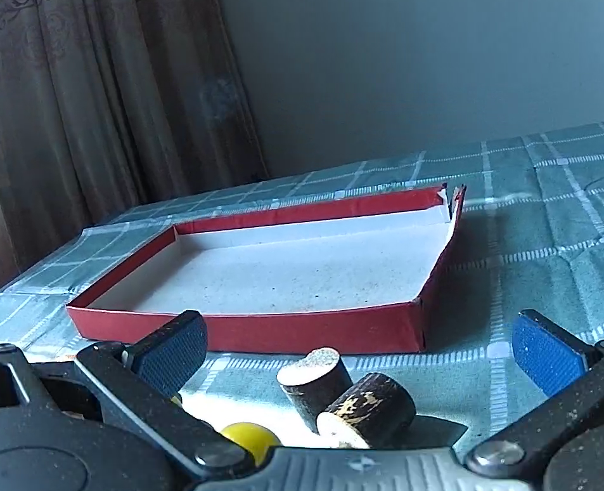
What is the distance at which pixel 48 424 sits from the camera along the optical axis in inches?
2.46

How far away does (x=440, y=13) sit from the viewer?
3.391 ft

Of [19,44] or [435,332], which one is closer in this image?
[435,332]

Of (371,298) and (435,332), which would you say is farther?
(371,298)

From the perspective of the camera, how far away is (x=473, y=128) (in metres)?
1.127

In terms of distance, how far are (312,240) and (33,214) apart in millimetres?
831

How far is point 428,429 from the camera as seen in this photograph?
20.9 cm

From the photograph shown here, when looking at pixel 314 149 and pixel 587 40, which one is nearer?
pixel 587 40

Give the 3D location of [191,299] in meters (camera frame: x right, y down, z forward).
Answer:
(-0.099, 0.049, 0.418)

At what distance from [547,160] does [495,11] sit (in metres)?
0.671

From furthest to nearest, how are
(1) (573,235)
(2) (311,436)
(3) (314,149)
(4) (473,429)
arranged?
(3) (314,149) → (1) (573,235) → (2) (311,436) → (4) (473,429)

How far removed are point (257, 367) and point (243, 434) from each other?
3.83 inches

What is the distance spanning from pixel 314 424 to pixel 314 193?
427 millimetres

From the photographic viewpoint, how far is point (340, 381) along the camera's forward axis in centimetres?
22.9

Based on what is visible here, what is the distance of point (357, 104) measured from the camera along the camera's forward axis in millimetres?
1270

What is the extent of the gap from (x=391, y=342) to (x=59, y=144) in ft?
3.256

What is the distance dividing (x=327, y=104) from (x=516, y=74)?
1.784 feet

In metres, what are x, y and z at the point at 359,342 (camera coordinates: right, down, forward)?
(0.032, 0.057, 0.273)

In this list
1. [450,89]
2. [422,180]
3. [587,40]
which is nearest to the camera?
[422,180]

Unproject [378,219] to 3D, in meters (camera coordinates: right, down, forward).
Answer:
(0.071, -0.024, 0.438)

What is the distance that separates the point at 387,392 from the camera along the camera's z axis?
0.203 metres

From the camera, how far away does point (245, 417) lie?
0.258 metres

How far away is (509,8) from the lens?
0.933 metres
